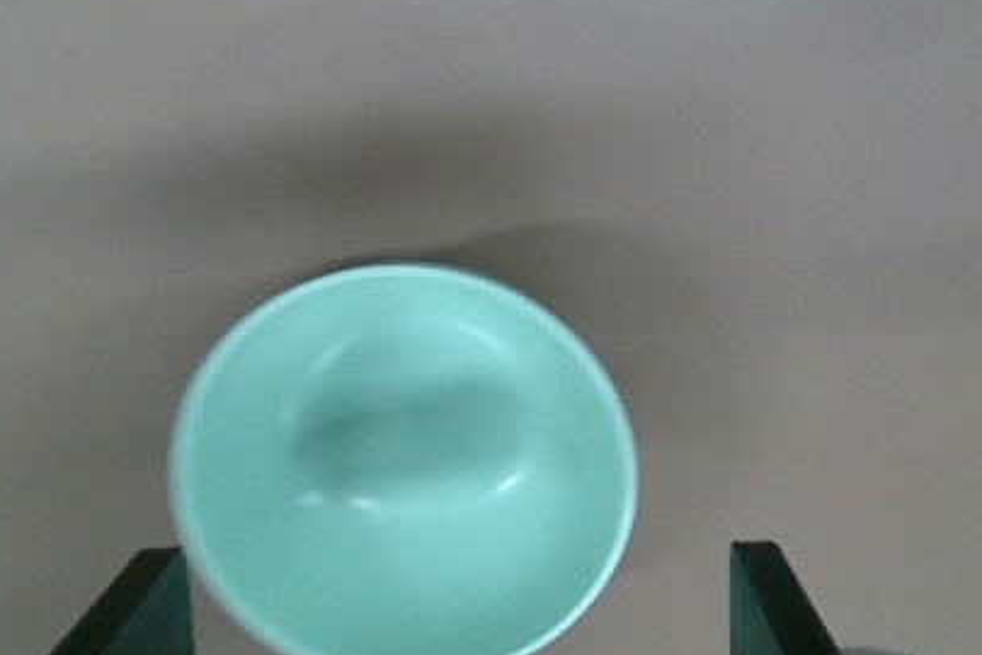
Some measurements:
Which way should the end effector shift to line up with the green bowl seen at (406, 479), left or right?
left
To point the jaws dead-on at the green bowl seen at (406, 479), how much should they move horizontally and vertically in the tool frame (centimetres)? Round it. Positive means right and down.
-3, 5
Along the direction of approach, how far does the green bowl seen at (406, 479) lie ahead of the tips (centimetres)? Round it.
16
